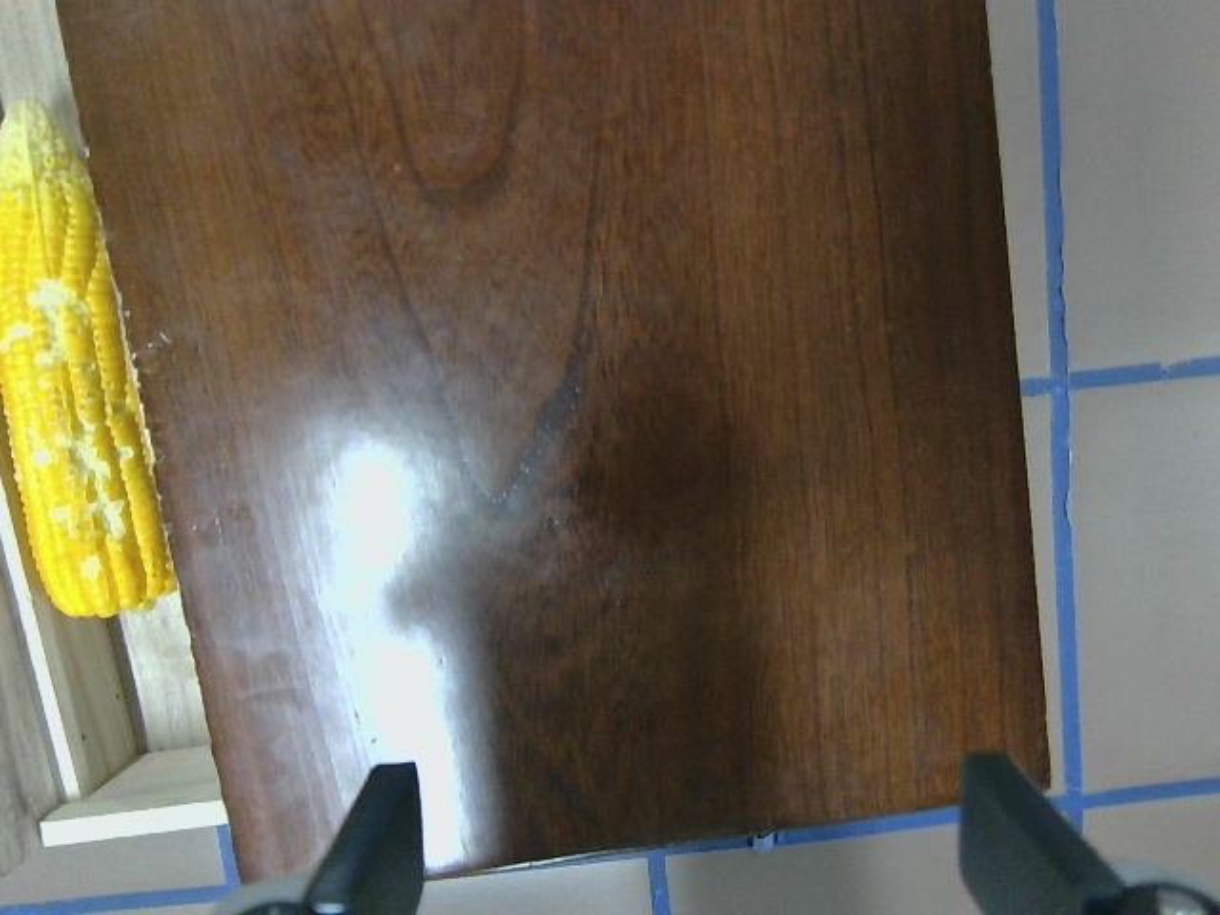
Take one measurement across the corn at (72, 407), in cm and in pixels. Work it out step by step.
Actual span ≈ 18.5 cm
Opposite edges: (17, 106), (111, 614)
Span in pixels = √((111 − 17)² + (614 − 106)²) = 517 px
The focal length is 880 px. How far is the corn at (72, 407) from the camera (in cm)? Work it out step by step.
Depth = focal length × actual span ÷ span in pixels = 880 × 18.5 ÷ 517 = 31.5 cm
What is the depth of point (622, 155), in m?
0.25
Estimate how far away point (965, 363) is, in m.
0.26
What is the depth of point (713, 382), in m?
0.26
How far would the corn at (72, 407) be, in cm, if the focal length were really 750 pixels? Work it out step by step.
Depth = focal length × actual span ÷ span in pixels = 750 × 18.5 ÷ 517 = 26.8 cm
